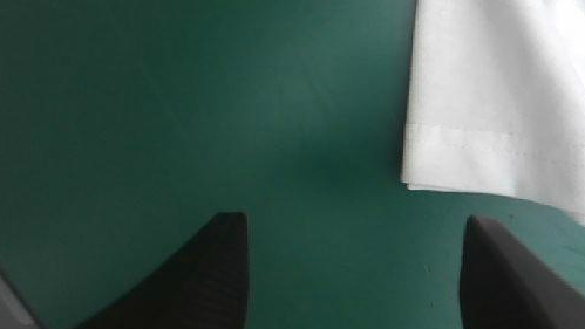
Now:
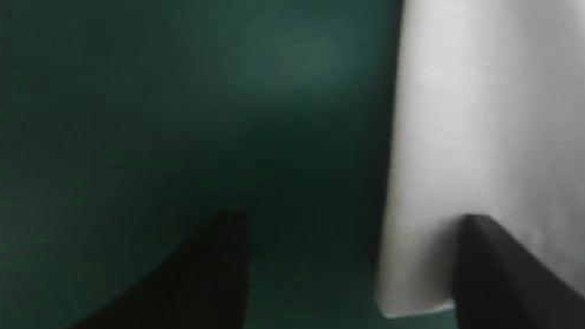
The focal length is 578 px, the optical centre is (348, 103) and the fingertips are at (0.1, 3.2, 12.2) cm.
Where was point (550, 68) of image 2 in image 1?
[500, 33]
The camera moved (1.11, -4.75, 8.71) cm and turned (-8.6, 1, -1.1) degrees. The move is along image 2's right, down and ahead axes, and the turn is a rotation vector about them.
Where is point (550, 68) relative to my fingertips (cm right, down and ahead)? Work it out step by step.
Match in image 1: (500, 33)
Lens distortion: small
With the camera's turn undone = (500, 33) rotated by (8.6, -1, 1.1) degrees = (496, -54)
Disparity in y = -54 - 68 = -122 px
Pixels from centre = -54 - 103 = -157 px
Depth = (focal length * move down - pixels from centre * move ahead) / disparity = (578 * (-4.75) - (-157) * 8.71) / (-122) = (-2745.5 - (-1367.47)) / (-122) = -1378.03 / (-122) = 11.3 cm
Right of the camera = (x - centre x) * depth / focal length = (550 - 348) * 11.3 / 578 = 3.9 cm
Down from the camera = (y - centre y) * depth / focal length = (68 - 103) * 11.3 / 578 = -0.7 cm
From the fingertips = (right, down, depth) - fingertips = (3.9, -0.7, 11.3) - (0.1, 3.2, 12.2) = (3.8, -3.9, -0.9) cm
If I closed now, would that point be between the fingertips? no
